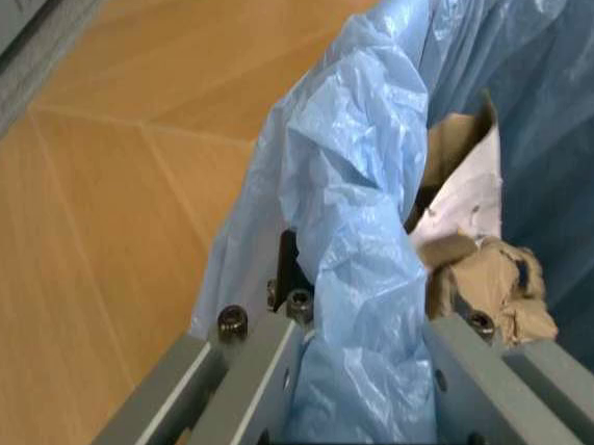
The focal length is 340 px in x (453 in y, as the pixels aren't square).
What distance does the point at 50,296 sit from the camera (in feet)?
1.456

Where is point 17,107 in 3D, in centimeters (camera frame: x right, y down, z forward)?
(-49.1, -15.1, 60.3)

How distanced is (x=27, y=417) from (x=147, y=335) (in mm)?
131

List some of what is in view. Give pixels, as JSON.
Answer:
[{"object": "trash bin", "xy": [361, 283]}]

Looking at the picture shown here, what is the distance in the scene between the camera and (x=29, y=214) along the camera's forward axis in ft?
1.642

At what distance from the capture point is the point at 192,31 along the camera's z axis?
750 millimetres

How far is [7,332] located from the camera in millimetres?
419

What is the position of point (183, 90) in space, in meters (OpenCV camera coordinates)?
(-0.217, -0.189, 0.653)

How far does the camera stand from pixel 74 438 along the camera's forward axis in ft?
1.217

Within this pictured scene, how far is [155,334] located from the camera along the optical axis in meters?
0.429

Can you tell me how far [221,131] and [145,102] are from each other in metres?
0.154

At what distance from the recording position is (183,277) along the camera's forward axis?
468 mm

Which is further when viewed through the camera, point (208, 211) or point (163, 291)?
point (208, 211)

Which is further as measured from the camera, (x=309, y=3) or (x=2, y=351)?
(x=309, y=3)

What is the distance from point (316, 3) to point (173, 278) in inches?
25.16

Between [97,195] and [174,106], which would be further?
[174,106]

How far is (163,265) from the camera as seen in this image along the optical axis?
474 millimetres

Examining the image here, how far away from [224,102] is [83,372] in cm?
40.4
